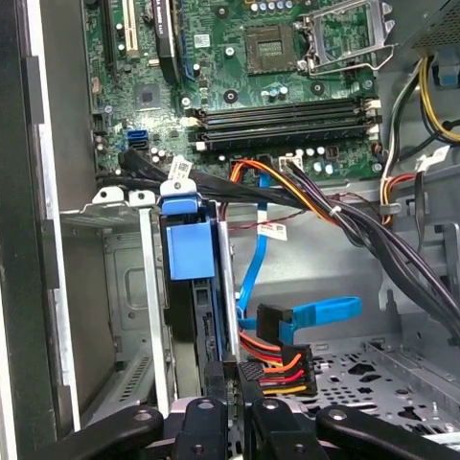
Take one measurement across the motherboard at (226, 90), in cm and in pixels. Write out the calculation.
Physical size: about 24.5 cm
Edges: (90, 90), (376, 90)
Size in the image = 376 - 90 = 286 px
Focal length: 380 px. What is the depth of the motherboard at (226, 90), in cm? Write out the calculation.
Depth = focal length * physical size / size in the image = 380 * 24.5 / 286 = 32.6 cm
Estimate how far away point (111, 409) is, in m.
0.21
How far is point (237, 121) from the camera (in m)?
0.32
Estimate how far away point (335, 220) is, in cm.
26.7
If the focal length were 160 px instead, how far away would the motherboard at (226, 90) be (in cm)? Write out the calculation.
Depth = focal length * physical size / size in the image = 160 * 24.5 / 286 = 13.7 cm
